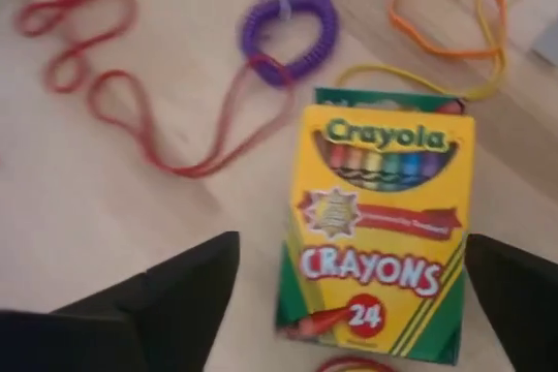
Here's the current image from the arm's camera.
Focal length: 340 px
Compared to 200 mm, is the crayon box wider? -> No
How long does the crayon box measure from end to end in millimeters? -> 109
